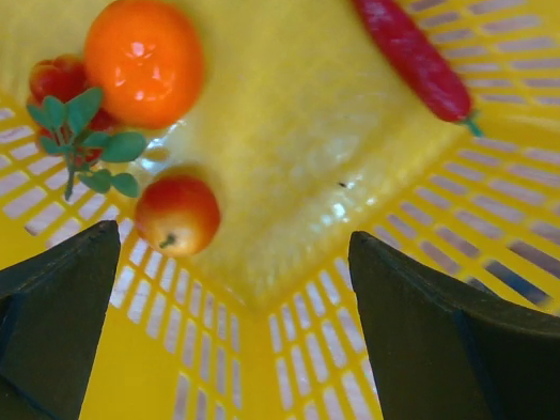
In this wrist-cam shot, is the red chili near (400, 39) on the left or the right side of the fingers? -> Right.
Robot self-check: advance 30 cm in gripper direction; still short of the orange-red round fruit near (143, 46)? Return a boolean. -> False
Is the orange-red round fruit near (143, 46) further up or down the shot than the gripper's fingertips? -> Up.
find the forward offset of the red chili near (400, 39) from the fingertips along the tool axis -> 0.184 m.
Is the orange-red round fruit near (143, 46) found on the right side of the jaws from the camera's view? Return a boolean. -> False
